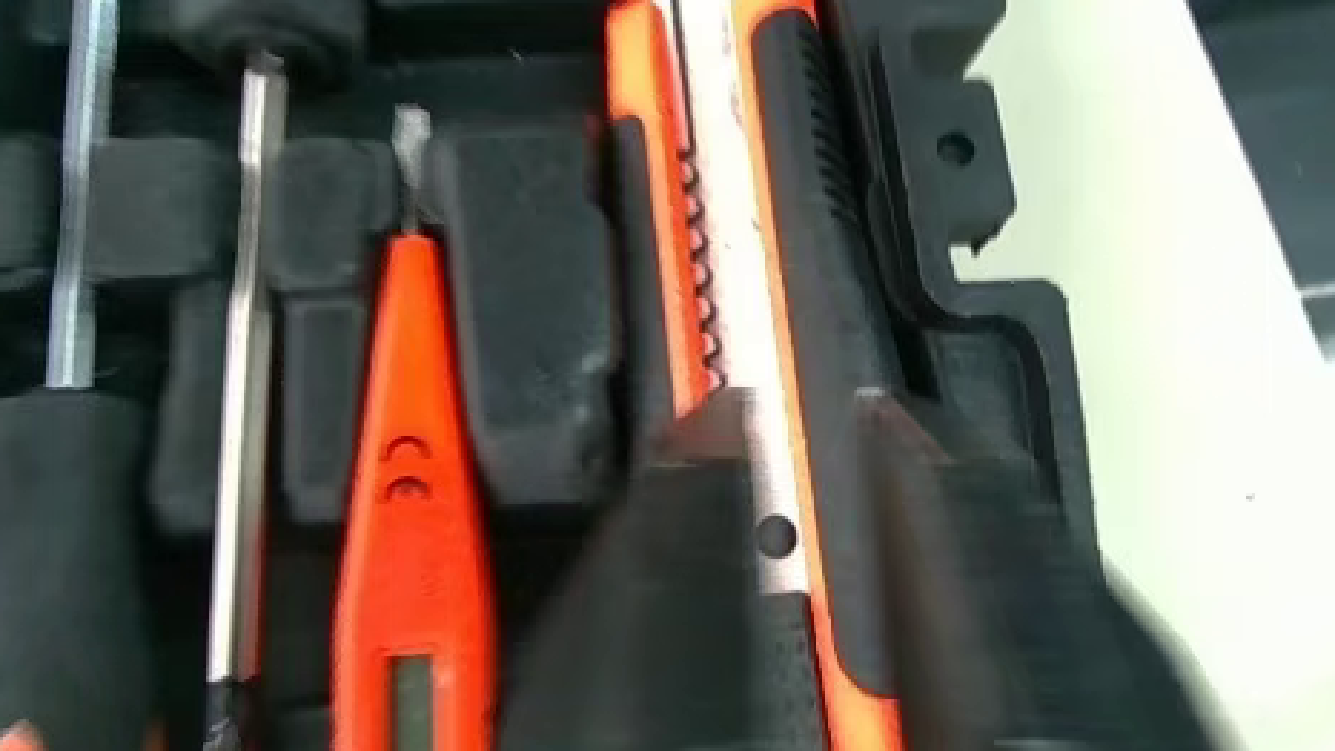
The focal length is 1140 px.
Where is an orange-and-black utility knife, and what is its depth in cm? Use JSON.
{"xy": [766, 396], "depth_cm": 11.9}
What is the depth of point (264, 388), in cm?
13.1
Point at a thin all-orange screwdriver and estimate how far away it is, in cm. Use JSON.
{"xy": [399, 597], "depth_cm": 12.1}
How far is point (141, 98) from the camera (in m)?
0.147
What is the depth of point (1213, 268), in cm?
16.2
